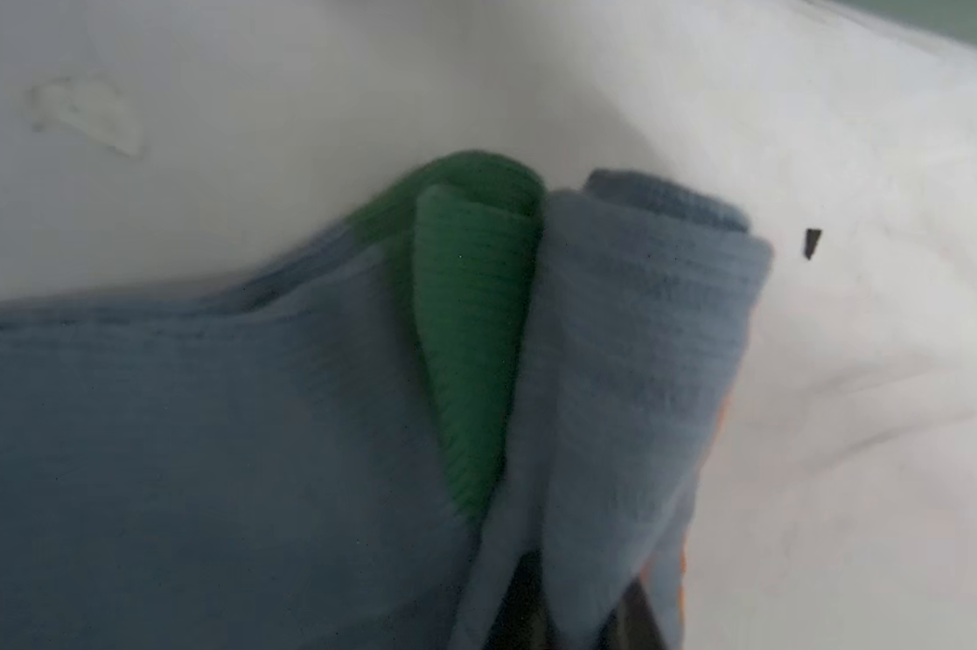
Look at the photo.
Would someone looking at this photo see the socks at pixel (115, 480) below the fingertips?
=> no
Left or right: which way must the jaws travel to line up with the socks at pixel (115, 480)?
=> left
